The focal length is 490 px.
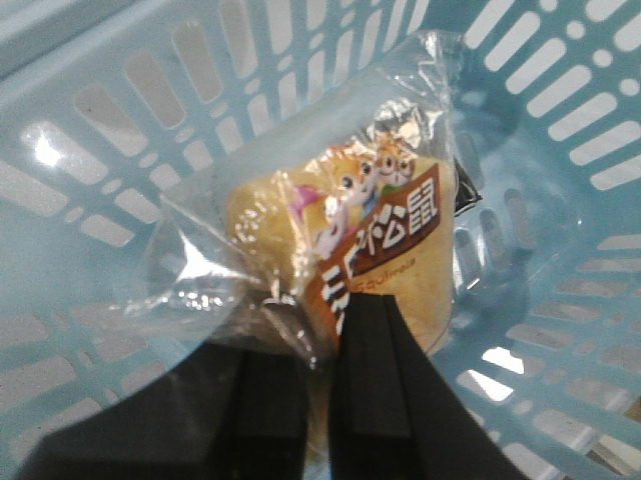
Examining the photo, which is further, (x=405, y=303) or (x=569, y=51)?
(x=569, y=51)

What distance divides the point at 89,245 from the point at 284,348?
179 millimetres

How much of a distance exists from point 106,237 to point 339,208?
174mm

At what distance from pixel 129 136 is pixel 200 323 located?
116mm

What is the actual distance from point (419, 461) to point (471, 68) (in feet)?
0.972

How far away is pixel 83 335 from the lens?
207 mm

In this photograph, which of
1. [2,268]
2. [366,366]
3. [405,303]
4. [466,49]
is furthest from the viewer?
[466,49]

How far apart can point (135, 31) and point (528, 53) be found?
0.216m

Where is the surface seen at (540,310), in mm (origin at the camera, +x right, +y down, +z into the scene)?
(120, 51, 272)

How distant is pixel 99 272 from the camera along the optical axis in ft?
0.818

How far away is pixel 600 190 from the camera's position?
29.4 cm

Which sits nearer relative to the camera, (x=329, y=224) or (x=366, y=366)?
(x=366, y=366)

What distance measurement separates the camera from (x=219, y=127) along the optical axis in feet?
0.785

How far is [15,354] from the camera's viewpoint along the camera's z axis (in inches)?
6.37

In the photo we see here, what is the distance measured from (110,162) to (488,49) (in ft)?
0.740

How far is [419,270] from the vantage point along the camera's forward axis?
14.8 centimetres

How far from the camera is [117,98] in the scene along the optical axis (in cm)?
17.1

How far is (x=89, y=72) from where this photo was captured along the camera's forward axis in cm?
15.2

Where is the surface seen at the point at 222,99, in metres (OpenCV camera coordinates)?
(-0.044, -0.053, 0.219)

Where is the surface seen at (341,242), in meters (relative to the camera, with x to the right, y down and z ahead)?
(0.005, 0.006, 0.118)

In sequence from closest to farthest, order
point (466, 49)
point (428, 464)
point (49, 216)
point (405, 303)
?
point (428, 464), point (405, 303), point (49, 216), point (466, 49)

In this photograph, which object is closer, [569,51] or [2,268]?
[2,268]

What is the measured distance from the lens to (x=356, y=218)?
124mm
